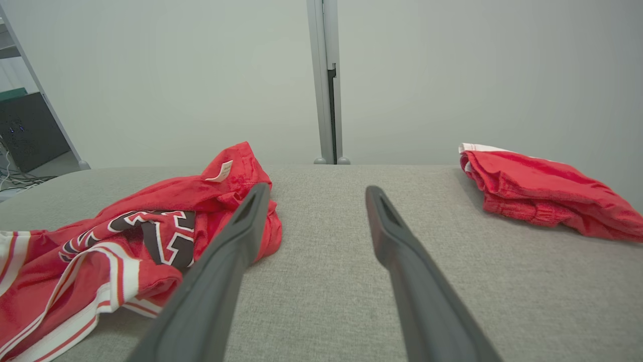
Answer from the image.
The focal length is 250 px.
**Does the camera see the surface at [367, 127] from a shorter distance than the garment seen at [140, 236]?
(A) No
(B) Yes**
(A) No

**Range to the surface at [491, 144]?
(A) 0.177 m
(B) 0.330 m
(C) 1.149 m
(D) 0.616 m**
(D) 0.616 m

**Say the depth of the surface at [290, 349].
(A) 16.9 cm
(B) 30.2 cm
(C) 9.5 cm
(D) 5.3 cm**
(A) 16.9 cm

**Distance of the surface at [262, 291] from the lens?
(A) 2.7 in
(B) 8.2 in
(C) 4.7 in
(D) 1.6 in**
(B) 8.2 in

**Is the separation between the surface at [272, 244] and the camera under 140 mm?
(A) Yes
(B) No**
(B) No

